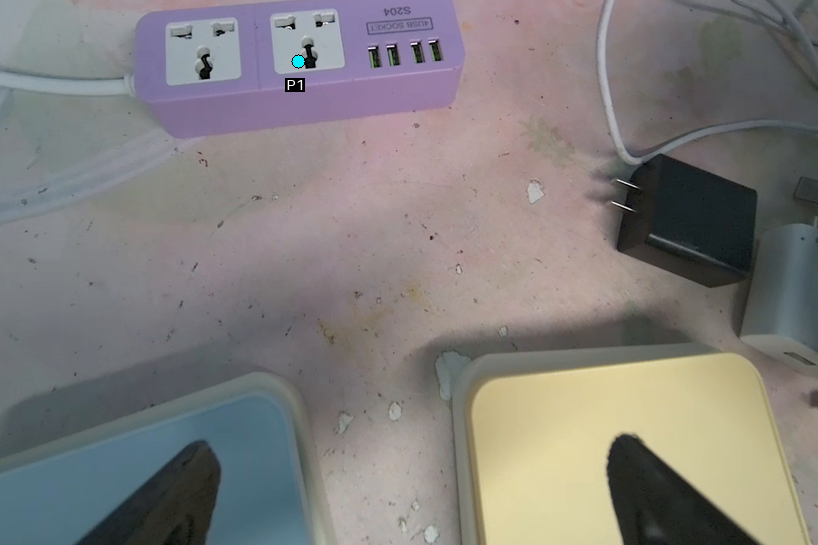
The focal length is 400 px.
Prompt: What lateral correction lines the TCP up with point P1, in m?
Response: left by 0.054 m

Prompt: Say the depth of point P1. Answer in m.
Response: approximately 0.193 m

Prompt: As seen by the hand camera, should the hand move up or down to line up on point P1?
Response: up

